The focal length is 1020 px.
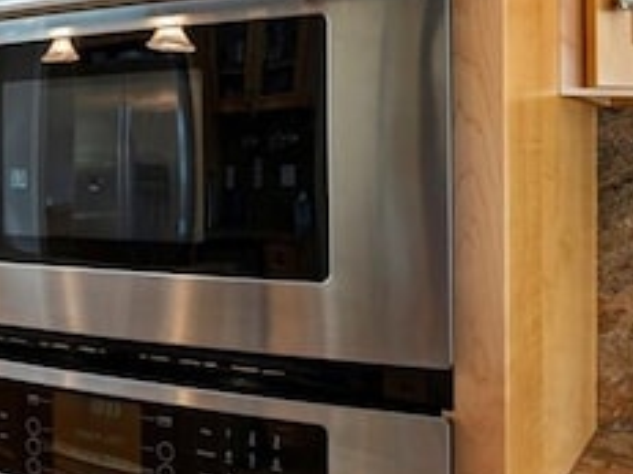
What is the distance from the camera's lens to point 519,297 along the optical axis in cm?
97

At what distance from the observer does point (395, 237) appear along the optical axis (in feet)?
3.14

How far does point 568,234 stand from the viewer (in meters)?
1.25

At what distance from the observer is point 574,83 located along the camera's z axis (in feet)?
3.88

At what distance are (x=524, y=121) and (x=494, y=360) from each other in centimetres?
23

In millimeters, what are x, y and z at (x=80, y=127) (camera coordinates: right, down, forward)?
(-266, -123, 1117)

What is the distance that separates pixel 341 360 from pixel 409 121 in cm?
24

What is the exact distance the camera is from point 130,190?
1090 mm

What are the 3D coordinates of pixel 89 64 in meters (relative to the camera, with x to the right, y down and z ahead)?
(-0.25, -0.19, 1.10)

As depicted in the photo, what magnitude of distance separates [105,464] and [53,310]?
0.59ft

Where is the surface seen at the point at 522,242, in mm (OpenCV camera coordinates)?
(183, 3, 975)

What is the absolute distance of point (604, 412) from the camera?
1550 millimetres

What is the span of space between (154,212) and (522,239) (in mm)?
372

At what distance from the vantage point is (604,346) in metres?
1.54

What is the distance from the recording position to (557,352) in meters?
1.18

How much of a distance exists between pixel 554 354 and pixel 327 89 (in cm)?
41

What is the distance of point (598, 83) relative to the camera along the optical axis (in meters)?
1.18

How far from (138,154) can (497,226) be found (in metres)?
0.38
